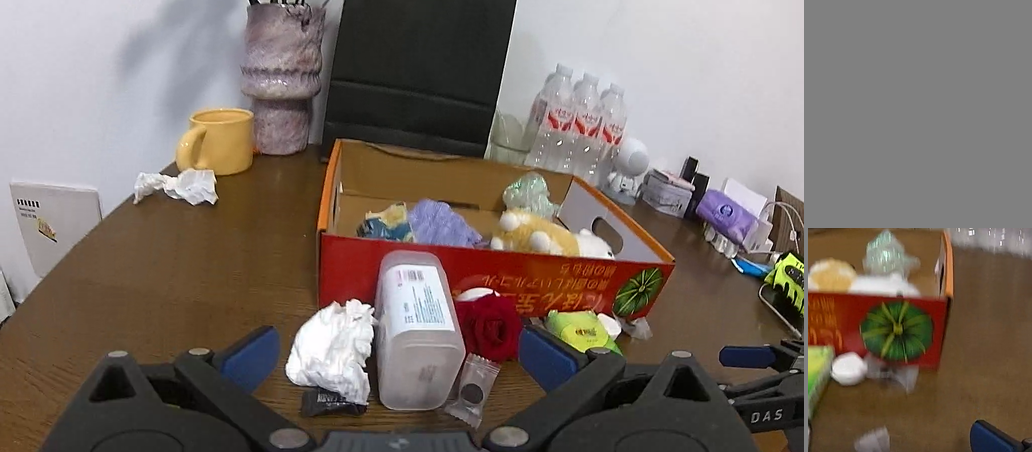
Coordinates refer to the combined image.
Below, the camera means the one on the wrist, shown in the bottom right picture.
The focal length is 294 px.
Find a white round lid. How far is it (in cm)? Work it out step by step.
Position in the image: (849, 369)
Edge pixels: (837, 381), (861, 357)
Size in pixels = √((861 - 837)² + (381 - 357)²) = 34 px
Physical size ≈ 2.9 cm
Depth = focal length · physical size / size in pixels = 294 · 2.9 / 34 = 25.1 cm
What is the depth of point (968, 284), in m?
0.407
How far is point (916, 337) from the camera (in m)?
0.232
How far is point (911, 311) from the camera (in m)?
0.218
